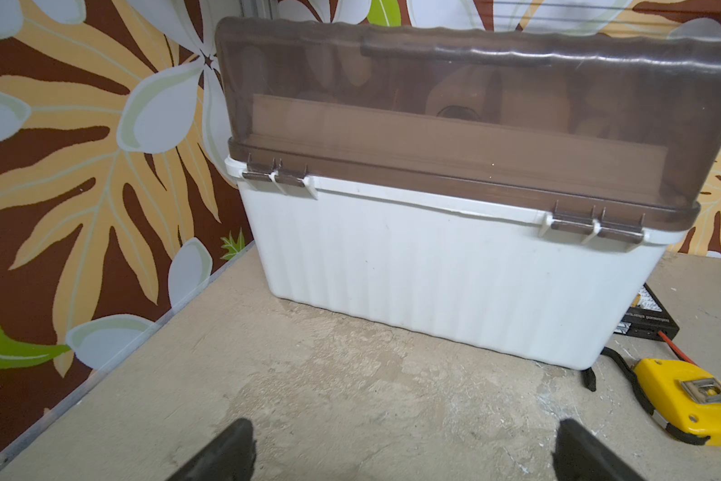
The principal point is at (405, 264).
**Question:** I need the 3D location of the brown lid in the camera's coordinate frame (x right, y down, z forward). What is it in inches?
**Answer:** (0.9, -3.8, 7.2)

